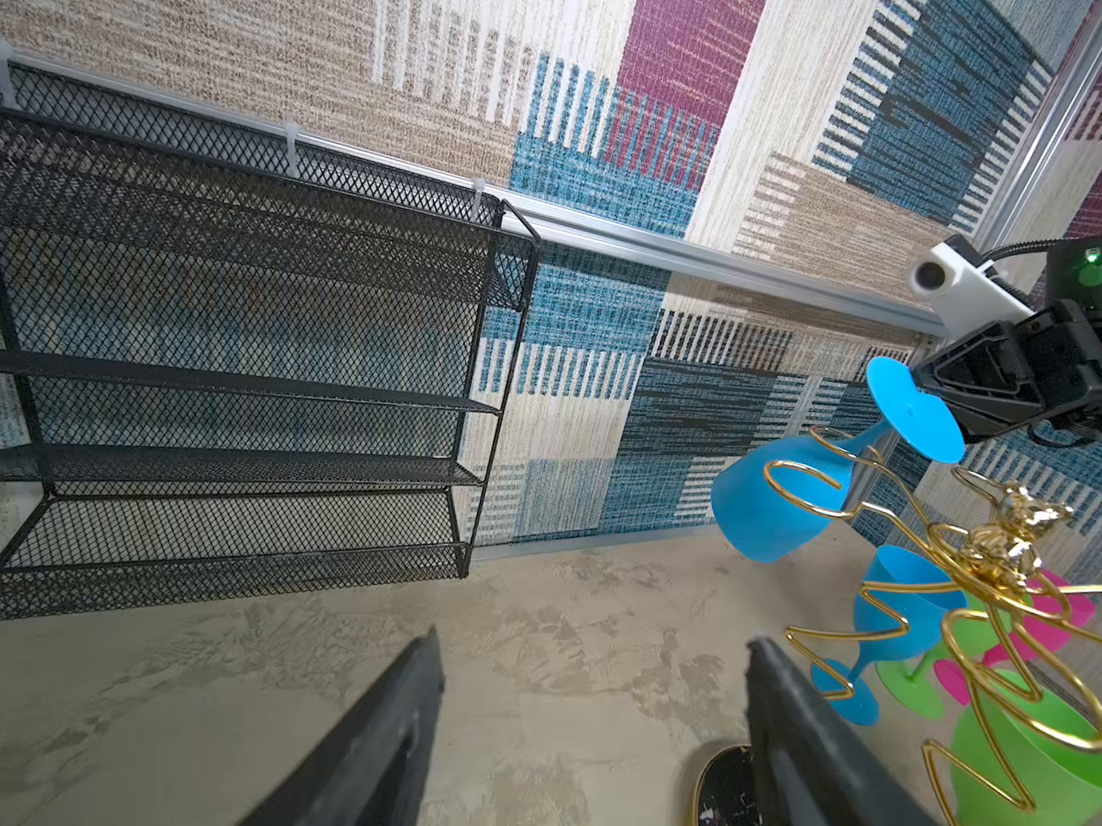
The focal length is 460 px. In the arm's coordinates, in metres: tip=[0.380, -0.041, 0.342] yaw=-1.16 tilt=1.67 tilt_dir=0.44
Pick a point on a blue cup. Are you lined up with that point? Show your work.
Blue cup: at (764, 523)
Spot straight below the gripper: below the picture
Gap right in the picture ≈ 0.165 m
Gap up in the picture ≈ 0.238 m
Picture right, in the arm's axes = (cos(yaw), sin(yaw)) = (cos(-1.16), sin(-1.16)) = (0.399, -0.917)
Picture up, in the arm's axes = (-sin(yaw), cos(yaw)) = (0.917, 0.399)
Move = gap right · picture right + gap up · picture up = 0.165 · (0.399, -0.917) + 0.238 · (0.917, 0.399) = (0.284, -0.056) m
Goal = tip + move = (0.380, -0.041) + (0.284, -0.056) = (0.664, -0.097) m
Length of the move = √(0.284² + (-0.056)²) = 0.289 m
Lined up (within 0.02 m)? 0.289 ≥ 0.02, so no
